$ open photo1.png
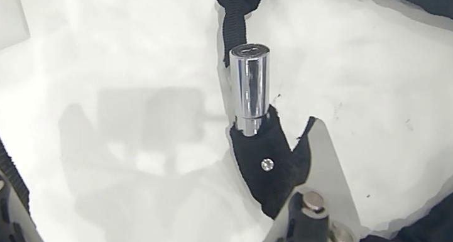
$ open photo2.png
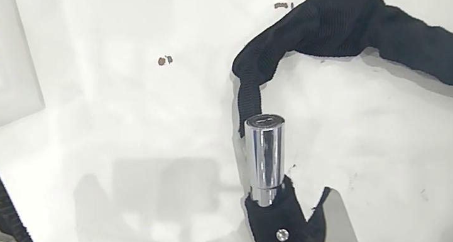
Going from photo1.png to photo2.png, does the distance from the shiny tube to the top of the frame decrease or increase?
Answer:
Increase.
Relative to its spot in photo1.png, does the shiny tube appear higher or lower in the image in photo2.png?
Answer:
Lower.
